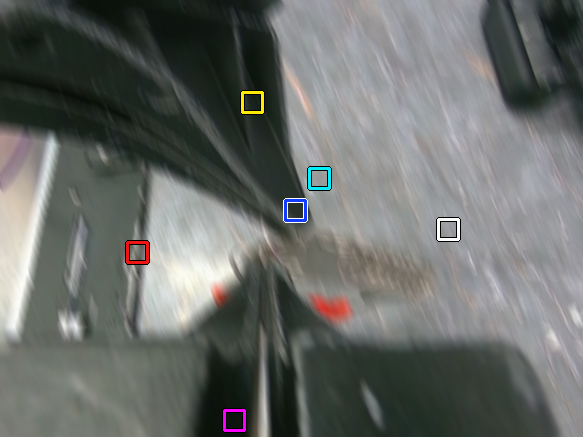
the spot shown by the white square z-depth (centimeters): 33.2
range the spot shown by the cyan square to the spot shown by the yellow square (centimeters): 22.4
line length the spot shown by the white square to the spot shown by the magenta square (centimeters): 30.8
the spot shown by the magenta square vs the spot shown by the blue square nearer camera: spot shown by the magenta square
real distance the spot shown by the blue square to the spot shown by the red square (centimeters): 26.5
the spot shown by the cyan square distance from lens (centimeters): 36.7
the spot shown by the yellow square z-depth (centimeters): 14.7
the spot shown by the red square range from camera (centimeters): 36.9
